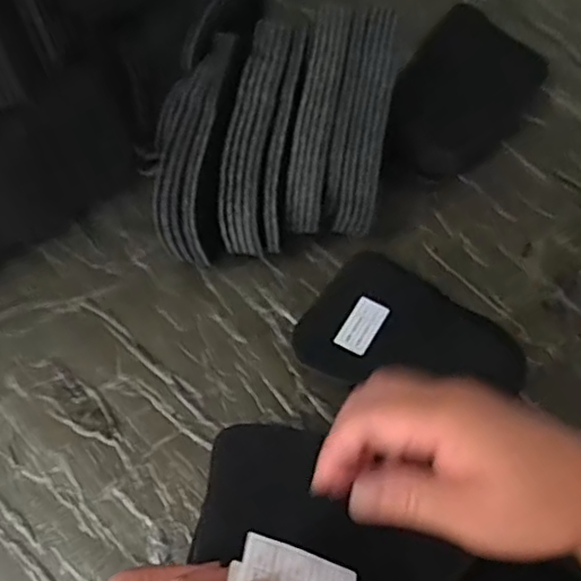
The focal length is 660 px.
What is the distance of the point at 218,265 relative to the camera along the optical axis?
0.469 metres

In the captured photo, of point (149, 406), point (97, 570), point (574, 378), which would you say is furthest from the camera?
point (574, 378)

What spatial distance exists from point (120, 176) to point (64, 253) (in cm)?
6.4

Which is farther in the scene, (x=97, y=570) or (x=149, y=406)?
(x=149, y=406)

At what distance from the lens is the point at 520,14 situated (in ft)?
2.062

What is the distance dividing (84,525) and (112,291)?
15.8 cm

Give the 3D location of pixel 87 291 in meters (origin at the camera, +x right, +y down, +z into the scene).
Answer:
(-0.137, 0.002, 0.445)

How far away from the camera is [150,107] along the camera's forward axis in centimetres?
45.6

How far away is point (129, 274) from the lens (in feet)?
1.498

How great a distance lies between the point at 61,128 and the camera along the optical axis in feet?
1.329

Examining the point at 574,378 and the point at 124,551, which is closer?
the point at 124,551

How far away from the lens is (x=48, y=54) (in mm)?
364

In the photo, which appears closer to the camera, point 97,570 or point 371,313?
point 97,570

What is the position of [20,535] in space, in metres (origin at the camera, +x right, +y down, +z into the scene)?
(-0.158, 0.143, 0.361)

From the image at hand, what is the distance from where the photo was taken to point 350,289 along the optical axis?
1.465 ft

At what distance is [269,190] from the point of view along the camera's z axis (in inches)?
16.64

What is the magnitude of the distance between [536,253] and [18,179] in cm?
35.9

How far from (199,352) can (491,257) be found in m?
0.227

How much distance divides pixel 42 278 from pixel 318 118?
8.20 inches

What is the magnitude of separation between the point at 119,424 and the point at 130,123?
195mm

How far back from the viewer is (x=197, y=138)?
41.7 cm

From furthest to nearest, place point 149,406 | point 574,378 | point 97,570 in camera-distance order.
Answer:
point 574,378
point 149,406
point 97,570

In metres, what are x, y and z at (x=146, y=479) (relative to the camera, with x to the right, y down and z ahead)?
(-0.089, 0.116, 0.387)
